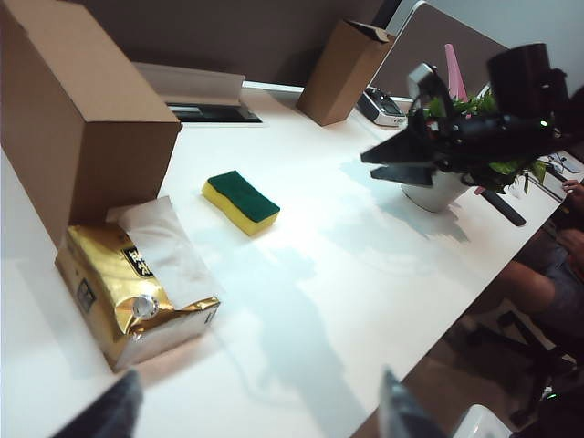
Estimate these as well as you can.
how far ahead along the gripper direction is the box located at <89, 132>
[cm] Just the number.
27.1
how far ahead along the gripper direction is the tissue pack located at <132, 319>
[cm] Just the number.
20.4
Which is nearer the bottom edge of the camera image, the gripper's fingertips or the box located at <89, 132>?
The gripper's fingertips
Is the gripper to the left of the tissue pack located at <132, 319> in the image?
No
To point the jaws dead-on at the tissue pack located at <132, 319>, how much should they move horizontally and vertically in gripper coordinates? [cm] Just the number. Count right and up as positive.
[-13.6, -16.8]
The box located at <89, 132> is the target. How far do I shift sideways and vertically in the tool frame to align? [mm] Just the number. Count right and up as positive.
[-168, -25]
